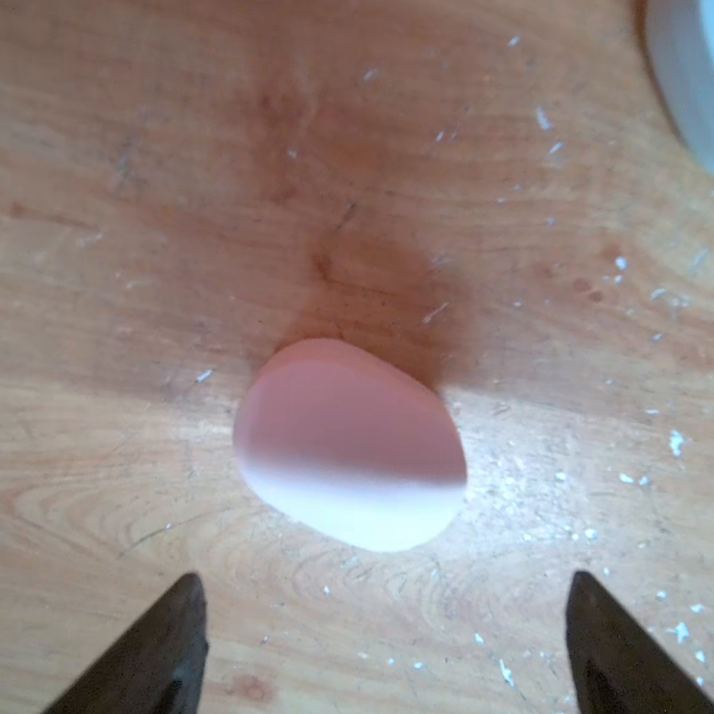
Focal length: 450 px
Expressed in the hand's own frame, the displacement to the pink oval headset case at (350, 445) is 0.8 cm to the left, 1.8 cm up and 2.3 cm forward.
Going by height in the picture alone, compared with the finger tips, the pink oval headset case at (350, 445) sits higher.
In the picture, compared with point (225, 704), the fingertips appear higher.
